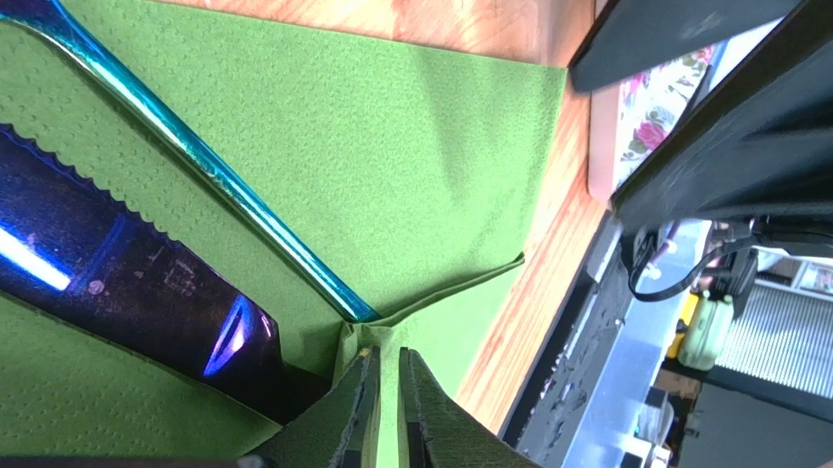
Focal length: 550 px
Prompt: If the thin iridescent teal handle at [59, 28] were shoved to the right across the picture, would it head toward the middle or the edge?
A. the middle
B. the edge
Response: A

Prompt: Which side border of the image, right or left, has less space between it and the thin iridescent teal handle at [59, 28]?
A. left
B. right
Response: A

